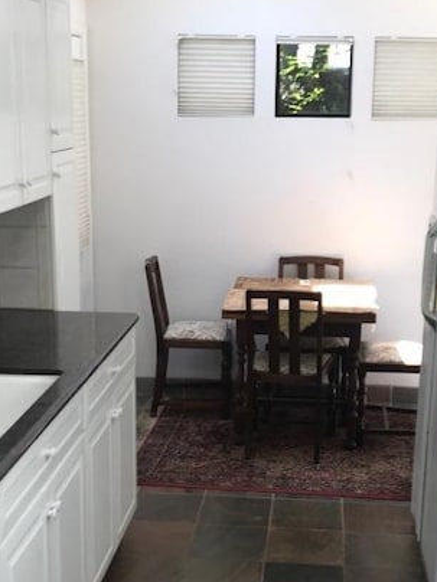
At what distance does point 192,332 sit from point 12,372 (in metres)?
2.64

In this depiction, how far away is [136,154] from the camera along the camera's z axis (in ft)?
19.7

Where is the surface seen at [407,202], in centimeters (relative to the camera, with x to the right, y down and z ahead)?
(112, -52, 590)

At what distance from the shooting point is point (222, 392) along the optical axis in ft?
18.5

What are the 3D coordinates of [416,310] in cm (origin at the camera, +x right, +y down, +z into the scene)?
(119, 12, 597)

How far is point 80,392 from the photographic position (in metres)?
3.07

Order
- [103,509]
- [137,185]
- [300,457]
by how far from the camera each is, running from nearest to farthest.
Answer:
[103,509] < [300,457] < [137,185]

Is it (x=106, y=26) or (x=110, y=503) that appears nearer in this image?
(x=110, y=503)

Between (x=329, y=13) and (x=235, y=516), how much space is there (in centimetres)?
303

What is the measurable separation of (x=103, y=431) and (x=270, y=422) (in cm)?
229

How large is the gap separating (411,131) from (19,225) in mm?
2764

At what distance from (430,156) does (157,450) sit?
2.36 metres

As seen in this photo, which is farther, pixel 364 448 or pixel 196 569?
pixel 364 448

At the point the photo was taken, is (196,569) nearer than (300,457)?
Yes

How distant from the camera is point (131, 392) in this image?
390 cm

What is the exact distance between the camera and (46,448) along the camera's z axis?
2.68 metres

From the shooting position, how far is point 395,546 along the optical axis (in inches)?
159

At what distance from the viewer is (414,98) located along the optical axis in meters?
5.81

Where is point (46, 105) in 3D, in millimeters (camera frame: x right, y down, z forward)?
(-652, -703, 3855)

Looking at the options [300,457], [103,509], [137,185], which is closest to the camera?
[103,509]

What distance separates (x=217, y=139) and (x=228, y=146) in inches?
3.2

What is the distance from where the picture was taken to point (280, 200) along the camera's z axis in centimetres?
599

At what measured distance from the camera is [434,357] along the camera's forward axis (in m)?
3.59
